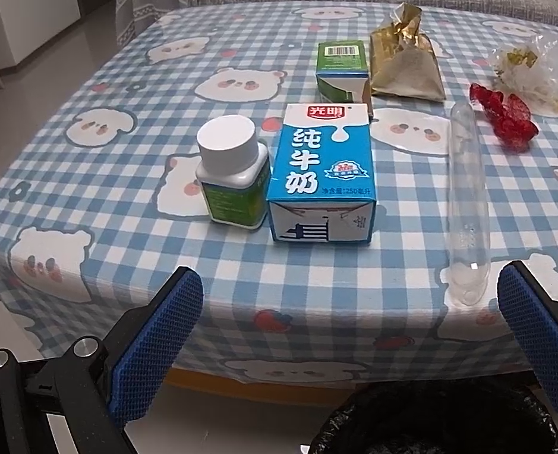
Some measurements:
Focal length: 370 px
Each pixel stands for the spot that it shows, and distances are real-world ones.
How far are the spot at (503,210) and the spot at (376,119) from each other? Round it.
Answer: It comes to 15 cm.
Compared with the spot at (376,119), is the spot at (285,35) closer to the camera? True or false?
Answer: False.
Of the spot at (141,385) and the spot at (116,294), which one is farther from the camera?
Answer: I think the spot at (116,294).
What distance separates the spot at (536,387) from the camera? Round it.
Answer: 39 cm or so.
how far away is the spot at (239,251) from the camera in this shot
Round it.
Answer: Depth: 24 cm.
Distance of the spot at (503,210) from the lens? Round it.
Answer: Its depth is about 23 cm.
How distant is the spot at (141,385) from the spot at (536,387)? Round it.
Answer: Around 53 cm.
Roughly how far is the spot at (239,251) from the spot at (285,35) in the actual scene? Round it.
Answer: ~38 cm
